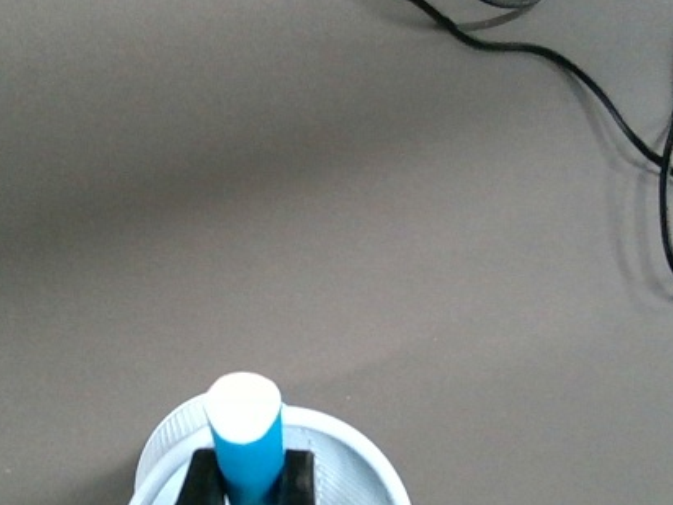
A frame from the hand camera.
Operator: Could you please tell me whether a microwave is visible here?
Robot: No, there isn't one.
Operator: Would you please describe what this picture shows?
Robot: A blue cylinder with a white end sits between two dark gripper fingers, in front of round white ribbed items on a plain grey surface, with a black cable at the upper right.
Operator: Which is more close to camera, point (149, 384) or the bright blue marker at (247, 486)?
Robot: Going with the bright blue marker at (247, 486).
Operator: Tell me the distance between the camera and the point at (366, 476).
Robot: Depth: 197mm.
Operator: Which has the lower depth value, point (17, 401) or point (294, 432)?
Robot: I'd say point (294, 432).
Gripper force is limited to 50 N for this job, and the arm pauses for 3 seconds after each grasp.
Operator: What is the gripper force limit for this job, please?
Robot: 50 N
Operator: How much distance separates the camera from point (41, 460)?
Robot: That's 244mm.
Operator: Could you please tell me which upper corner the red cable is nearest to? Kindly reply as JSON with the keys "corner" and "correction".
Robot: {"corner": "upper right", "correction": "The cable is black, not red."}
